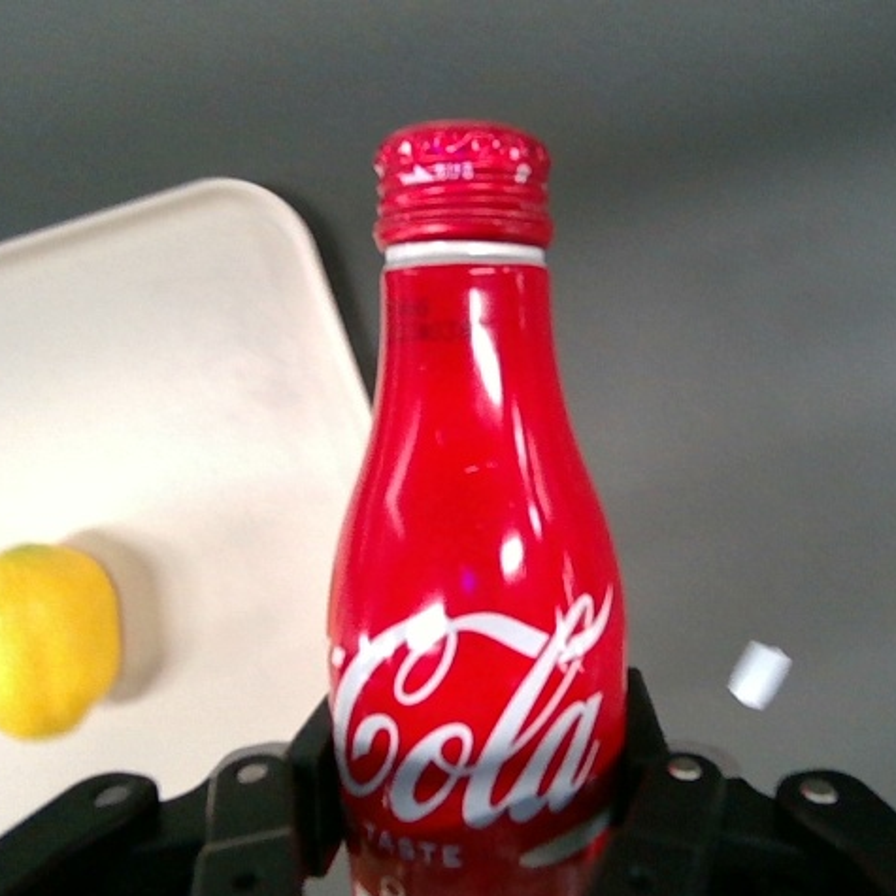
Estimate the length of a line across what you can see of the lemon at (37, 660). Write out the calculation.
True size ≈ 7.6 cm
Opposite edges: (37, 544), (37, 738)
Apparent size = 738 − 544 = 194 px
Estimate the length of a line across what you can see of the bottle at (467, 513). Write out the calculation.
True size ≈ 3.9 cm
Opposite edges: (348, 513), (600, 513)
Apparent size = 600 − 348 = 252 px
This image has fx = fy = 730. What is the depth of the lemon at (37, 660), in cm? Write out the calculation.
Distance = focal length × true size / apparent size = 730 × 7.6 / 194 = 28.6 cm
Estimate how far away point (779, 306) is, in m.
0.318
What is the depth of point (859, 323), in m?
0.322
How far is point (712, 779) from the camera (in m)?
0.102
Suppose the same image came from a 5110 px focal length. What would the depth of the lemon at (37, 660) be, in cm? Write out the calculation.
Distance = focal length × true size / apparent size = 5110 × 7.6 / 194 = 200.2 cm
